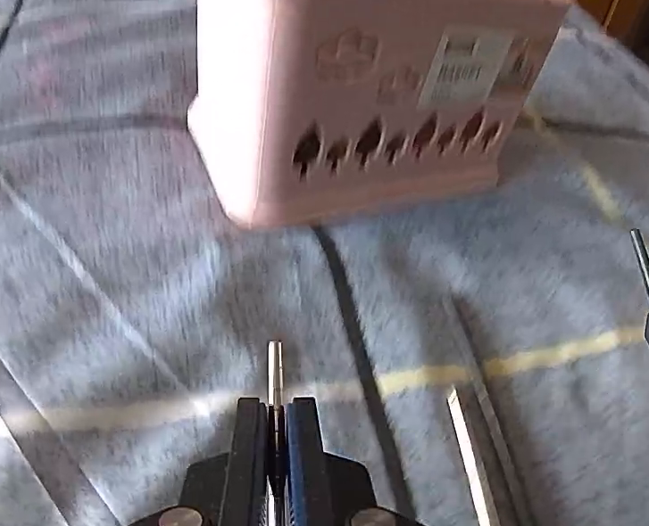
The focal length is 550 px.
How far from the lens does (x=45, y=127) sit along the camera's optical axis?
24.2 cm

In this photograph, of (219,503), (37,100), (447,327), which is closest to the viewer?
(219,503)

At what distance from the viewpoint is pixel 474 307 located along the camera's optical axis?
0.219m

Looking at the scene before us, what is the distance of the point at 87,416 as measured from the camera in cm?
15.9

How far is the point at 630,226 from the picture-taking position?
272mm

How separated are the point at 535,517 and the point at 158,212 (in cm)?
18.7

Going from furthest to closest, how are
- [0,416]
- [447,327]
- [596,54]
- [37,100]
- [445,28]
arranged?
[596,54] > [37,100] > [447,327] > [445,28] > [0,416]

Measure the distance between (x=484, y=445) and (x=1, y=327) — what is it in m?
0.177

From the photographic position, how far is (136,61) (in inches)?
11.43

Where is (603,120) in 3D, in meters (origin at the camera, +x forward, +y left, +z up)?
(0.348, -0.200, 0.101)

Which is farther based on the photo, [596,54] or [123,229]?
[596,54]

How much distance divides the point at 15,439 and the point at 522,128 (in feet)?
1.010

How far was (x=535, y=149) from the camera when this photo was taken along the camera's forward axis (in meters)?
0.303

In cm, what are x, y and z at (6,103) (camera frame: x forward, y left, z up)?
(25.1, 16.9, 8.7)

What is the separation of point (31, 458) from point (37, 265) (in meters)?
0.079

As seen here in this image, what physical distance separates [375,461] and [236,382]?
0.053 m

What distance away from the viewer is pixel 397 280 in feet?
0.719

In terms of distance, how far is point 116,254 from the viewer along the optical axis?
201 mm

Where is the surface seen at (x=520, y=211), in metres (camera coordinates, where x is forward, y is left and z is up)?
(0.262, -0.098, 0.026)

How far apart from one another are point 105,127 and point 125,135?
0.012m

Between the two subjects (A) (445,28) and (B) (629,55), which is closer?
(A) (445,28)

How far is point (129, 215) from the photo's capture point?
0.710 ft

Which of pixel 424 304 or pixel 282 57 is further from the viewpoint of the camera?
pixel 424 304
